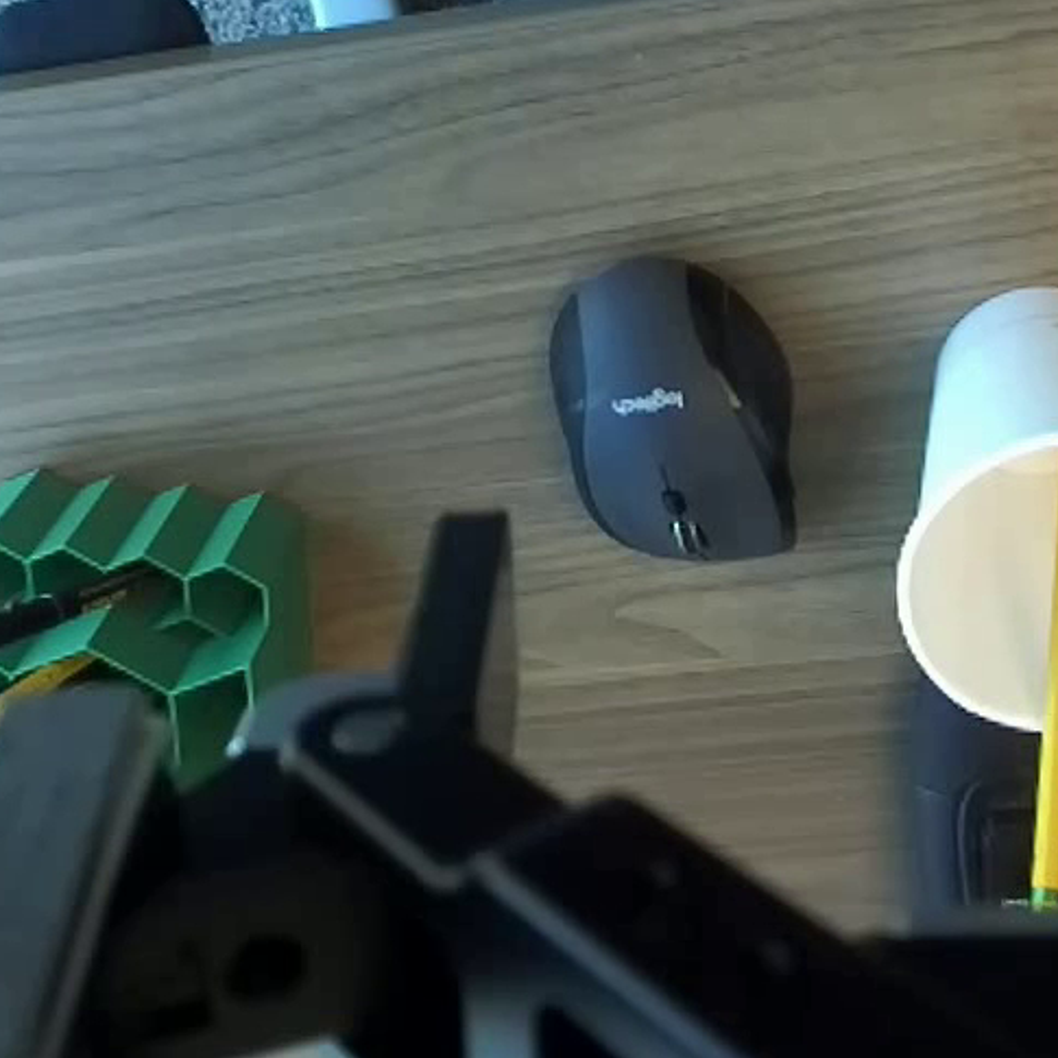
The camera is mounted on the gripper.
**Moving the white paper cup near (1050,380) horizontally to reach the dark computer mouse near (672,385): right or left?**
Left.

**Is the dark computer mouse near (672,385) more than 1 inch in width?**
Yes.

